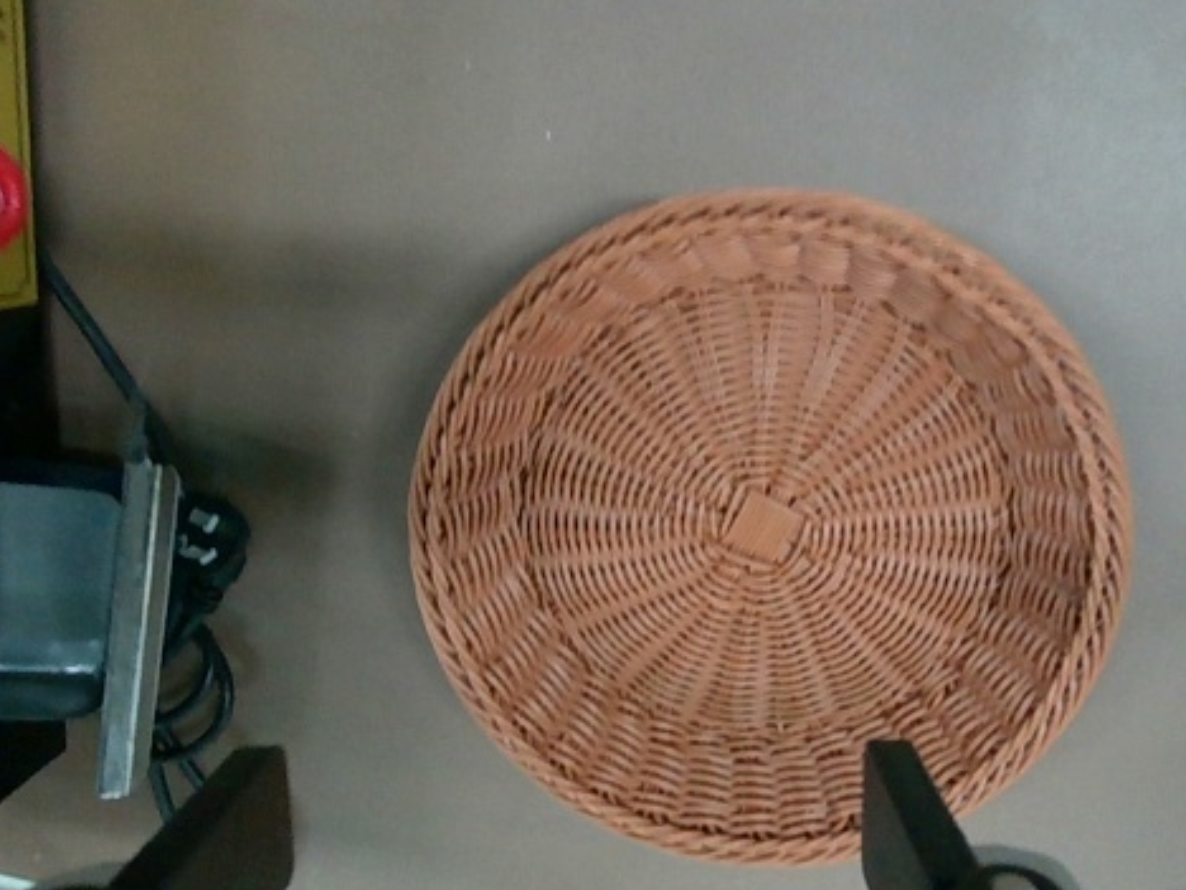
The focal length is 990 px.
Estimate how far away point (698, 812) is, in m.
0.445
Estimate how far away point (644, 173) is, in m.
0.416
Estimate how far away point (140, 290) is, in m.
0.443
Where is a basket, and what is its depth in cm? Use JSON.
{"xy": [766, 523], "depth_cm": 43.6}
